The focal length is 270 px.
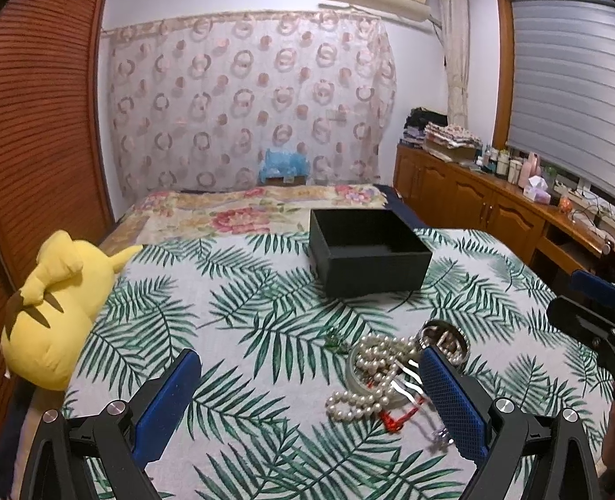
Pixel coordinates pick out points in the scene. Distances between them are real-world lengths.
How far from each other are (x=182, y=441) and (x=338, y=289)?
0.224 meters

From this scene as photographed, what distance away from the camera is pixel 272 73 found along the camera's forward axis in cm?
172.8

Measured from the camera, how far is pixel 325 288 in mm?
304

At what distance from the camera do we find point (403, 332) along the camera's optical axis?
0.869 feet

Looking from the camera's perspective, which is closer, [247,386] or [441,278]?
[247,386]

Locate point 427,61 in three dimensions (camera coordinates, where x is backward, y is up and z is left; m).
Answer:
(-1.797, 1.687, -1.033)

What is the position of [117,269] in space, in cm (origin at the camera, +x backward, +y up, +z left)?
(-58.9, -3.9, 50.2)

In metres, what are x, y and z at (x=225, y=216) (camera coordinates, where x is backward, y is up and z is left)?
(-1.200, 0.156, 0.372)

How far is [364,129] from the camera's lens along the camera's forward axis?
203.0 centimetres

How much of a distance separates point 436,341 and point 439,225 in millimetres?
1742

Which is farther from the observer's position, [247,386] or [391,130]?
[391,130]

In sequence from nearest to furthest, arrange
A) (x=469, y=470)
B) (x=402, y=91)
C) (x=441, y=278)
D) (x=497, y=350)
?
(x=469, y=470)
(x=497, y=350)
(x=441, y=278)
(x=402, y=91)

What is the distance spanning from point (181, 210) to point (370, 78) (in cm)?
173.3

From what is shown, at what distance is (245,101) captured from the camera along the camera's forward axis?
1797 millimetres

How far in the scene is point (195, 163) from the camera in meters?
1.927

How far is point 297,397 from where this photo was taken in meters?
0.199

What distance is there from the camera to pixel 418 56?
177.1 centimetres

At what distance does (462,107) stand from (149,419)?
239.4cm

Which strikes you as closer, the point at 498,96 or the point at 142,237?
the point at 142,237

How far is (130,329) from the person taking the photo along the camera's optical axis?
0.245 m

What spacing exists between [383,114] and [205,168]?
1492 mm

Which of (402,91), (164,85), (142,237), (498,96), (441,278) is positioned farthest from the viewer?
(402,91)

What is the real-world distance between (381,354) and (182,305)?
0.725ft
